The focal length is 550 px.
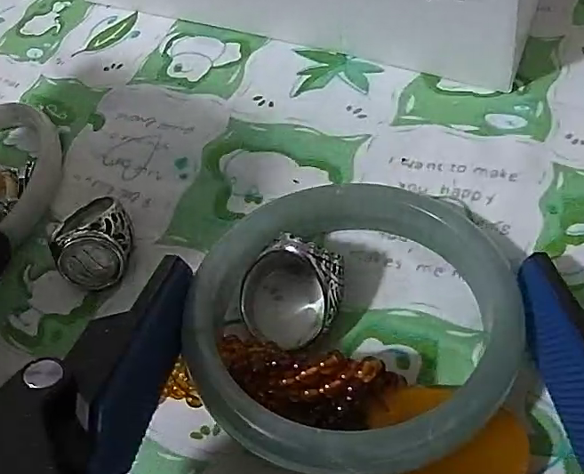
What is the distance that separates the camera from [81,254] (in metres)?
0.143

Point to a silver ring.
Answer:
(291,285)

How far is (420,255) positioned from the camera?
0.421ft

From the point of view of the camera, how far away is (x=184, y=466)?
118 mm

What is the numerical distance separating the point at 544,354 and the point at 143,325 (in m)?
0.073

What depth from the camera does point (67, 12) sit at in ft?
0.710

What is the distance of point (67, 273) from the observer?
0.144 metres

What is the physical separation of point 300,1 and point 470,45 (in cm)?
5.2

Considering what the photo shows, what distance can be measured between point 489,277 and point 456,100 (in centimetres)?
6.0

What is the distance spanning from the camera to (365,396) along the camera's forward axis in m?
0.109

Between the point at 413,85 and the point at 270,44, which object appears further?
the point at 270,44

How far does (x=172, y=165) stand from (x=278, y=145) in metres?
0.033

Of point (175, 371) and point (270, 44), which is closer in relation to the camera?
point (175, 371)

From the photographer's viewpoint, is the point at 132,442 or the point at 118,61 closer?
the point at 132,442

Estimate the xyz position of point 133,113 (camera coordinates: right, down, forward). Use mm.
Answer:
(-54, -39, 174)

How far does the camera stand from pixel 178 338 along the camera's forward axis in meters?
0.108

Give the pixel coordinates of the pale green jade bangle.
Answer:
[471,257]

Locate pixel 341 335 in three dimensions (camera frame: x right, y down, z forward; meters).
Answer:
(0.011, 0.023, 0.125)

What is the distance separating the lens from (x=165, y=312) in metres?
0.103
